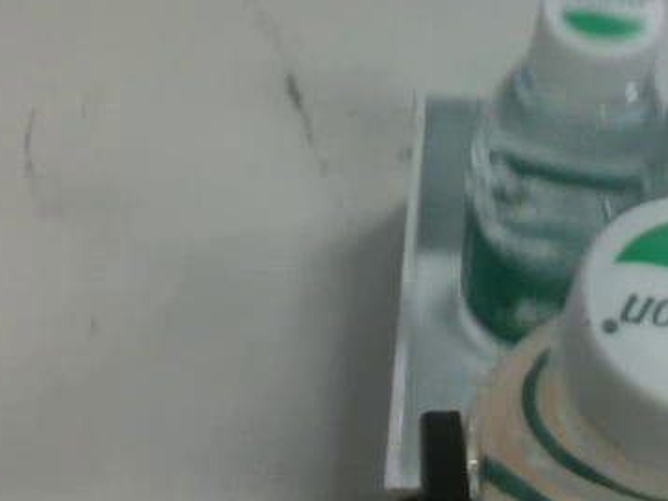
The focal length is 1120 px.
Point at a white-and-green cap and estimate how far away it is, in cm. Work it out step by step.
Pixel: (600, 17)
Endpoints: (538, 15), (657, 44)
Span in the image = sqrt((657 - 538)^2 + (44 - 15)^2) = 122 px
Real span ≈ 3.1 cm
Depth = focal length * real span / span in the image = 1120 * 3.1 / 122 = 28.5 cm
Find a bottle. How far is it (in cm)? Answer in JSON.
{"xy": [568, 151], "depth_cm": 31.4}
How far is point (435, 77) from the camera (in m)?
0.510
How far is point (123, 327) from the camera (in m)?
0.454
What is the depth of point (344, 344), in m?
0.451
